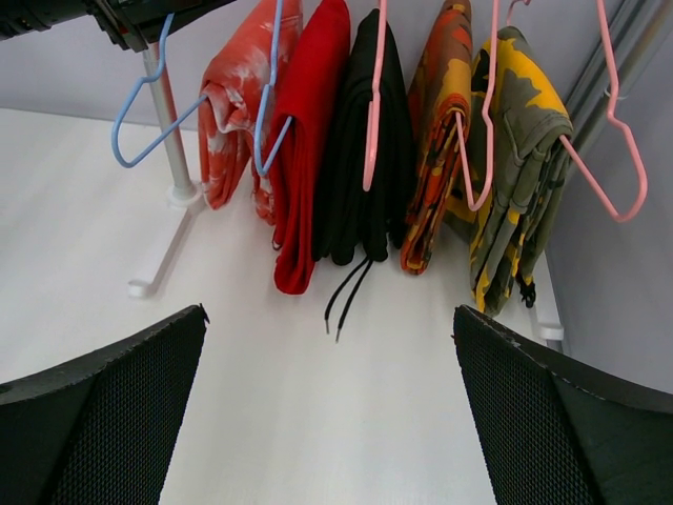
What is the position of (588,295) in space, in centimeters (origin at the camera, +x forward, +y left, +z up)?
(54.5, -33.6, -5.2)

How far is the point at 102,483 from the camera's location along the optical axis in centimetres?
8.5

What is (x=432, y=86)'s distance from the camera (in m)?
0.466

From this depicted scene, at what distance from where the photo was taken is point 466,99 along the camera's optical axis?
390mm

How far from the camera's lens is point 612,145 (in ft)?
1.751

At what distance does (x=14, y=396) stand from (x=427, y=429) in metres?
0.474

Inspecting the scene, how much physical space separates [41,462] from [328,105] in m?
0.384

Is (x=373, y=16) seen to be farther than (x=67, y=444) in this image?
Yes

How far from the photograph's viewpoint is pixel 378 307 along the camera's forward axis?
0.566 meters

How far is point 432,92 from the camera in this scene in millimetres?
459

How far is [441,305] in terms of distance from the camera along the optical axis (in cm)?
57.1

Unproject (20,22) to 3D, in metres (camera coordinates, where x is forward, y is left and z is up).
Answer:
(0.261, 0.202, 0.149)

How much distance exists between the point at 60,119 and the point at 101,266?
376 mm

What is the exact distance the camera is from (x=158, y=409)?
110 millimetres

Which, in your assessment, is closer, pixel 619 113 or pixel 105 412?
pixel 105 412

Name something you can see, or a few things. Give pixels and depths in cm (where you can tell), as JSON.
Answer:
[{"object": "table", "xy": [317, 422], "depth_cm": 47.8}, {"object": "black garment", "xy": [359, 158]}]

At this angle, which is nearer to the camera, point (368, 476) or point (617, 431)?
point (617, 431)

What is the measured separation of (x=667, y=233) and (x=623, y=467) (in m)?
0.479
